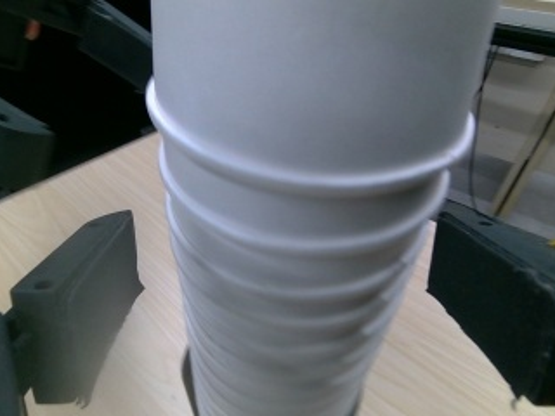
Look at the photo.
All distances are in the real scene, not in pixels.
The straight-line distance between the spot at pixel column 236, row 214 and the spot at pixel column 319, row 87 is 4 centimetres.
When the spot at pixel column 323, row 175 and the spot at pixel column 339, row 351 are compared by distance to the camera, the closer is the spot at pixel column 323, row 175.
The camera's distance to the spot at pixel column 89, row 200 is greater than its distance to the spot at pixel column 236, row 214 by 42 centimetres.
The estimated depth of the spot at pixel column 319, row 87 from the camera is 7 centimetres.
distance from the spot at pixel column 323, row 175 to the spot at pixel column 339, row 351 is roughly 7 centimetres
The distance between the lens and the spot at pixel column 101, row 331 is 7 centimetres.
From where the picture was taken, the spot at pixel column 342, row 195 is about 8 centimetres away.
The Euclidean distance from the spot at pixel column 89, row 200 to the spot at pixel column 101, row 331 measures 49 centimetres.
